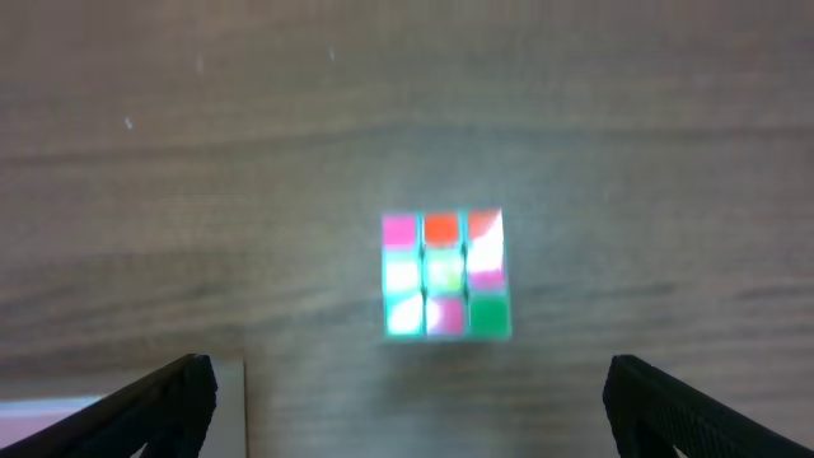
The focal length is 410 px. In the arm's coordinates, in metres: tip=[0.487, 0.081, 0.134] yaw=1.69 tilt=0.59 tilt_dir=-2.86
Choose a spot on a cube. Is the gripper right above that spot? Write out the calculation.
Cube: pixel (445, 276)
Where the gripper would land: (424, 337)
Gap right in the image ≈ 0.009 m
Gap up in the image ≈ 0.026 m
Image right, in the arm's axes = (cos(yaw), sin(yaw)) = (cos(1.69), sin(1.69)) = (-0.119, 0.993)
Image up, in the arm's axes = (-sin(yaw), cos(yaw)) = (-0.993, -0.119)
Move = gap right × image right + gap up × image up = 0.009 × (-0.119, 0.993) + 0.026 × (-0.993, -0.119) = (-0.027, 0.006) m
New position = tip + move = (0.487, 0.081) + (-0.027, 0.006) = (0.460, 0.087) m
Distance to move = √((-0.027)² + 0.006²) = 0.028 m
Lined up (within 0.02 m)? 0.028 ≥ 0.02, so no
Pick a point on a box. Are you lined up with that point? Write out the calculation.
Box: pixel (230, 414)
Where the gripper would land: (424, 337)
Gap right in the image ≈ -0.115 m
Gap up in the image ≈ -0.052 m
Image right, in the arm's axes = (cos(yaw), sin(yaw)) = (cos(1.69), sin(1.69)) = (-0.119, 0.993)
Image up, in the arm's axes = (-sin(yaw), cos(yaw)) = (-0.993, -0.119)
Move = gap right × image right + gap up × image up = -0.115 × (-0.119, 0.993) + (-0.052) × (-0.993, -0.119) = (0.065, -0.108) m
New position = tip + move = (0.487, 0.081) + (0.065, -0.108) = (0.552, -0.027) m
Distance to move = √(0.065² + (-0.108)²) = 0.126 m
Lined up (within 0.02 m)? 0.126 ≥ 0.02, so no
